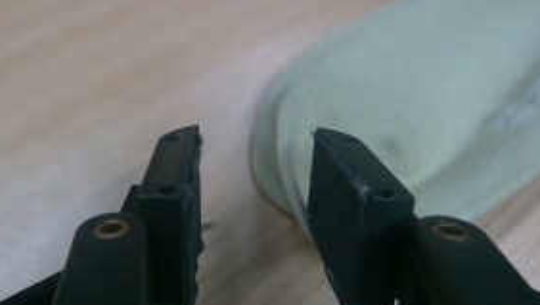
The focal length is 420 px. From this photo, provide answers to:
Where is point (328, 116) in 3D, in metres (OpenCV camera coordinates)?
(0.019, -0.012, 0.142)

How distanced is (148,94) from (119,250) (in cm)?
8.9

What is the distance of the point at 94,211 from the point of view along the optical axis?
122 mm

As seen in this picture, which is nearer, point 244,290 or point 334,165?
point 334,165

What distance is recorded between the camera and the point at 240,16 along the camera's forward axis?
0.17m

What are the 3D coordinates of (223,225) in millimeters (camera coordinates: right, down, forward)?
(-15, 22, 127)

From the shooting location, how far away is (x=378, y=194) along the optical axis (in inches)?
3.10

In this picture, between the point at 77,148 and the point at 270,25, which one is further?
the point at 270,25

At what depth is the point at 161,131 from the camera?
0.454ft

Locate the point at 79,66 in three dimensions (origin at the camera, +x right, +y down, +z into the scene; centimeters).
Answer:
(-7.0, -3.2, 14.6)

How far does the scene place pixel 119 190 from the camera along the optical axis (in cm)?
12.7

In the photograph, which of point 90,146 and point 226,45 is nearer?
point 90,146

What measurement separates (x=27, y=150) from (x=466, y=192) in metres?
0.14

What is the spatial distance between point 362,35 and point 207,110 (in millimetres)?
71

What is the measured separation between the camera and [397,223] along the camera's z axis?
78 millimetres

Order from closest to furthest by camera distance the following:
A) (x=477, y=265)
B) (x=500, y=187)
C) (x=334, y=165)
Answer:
(x=477, y=265) → (x=334, y=165) → (x=500, y=187)

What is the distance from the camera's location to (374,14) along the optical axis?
178 mm

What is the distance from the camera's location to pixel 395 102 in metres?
0.16

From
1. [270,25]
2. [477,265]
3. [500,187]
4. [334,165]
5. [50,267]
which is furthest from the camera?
[270,25]

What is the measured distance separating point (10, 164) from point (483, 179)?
155 mm

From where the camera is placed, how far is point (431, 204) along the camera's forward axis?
12.4 centimetres

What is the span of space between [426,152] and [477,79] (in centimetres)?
4.5

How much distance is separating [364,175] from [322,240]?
22mm
